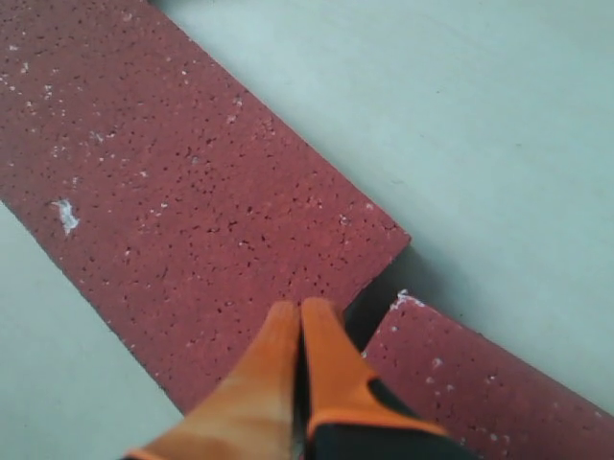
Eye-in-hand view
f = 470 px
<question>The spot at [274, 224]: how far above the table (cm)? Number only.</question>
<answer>4.9</answer>
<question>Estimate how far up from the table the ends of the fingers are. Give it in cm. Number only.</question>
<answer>12.1</answer>
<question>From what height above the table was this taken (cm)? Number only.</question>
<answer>24.1</answer>
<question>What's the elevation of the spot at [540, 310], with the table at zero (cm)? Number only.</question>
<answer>0.0</answer>
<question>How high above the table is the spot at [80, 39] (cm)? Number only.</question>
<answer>4.8</answer>
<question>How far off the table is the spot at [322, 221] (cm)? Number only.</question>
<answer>4.8</answer>
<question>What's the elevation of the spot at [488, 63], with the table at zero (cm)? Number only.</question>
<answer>0.0</answer>
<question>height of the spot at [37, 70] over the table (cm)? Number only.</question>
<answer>4.8</answer>
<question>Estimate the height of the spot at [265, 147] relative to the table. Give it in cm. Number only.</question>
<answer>4.8</answer>
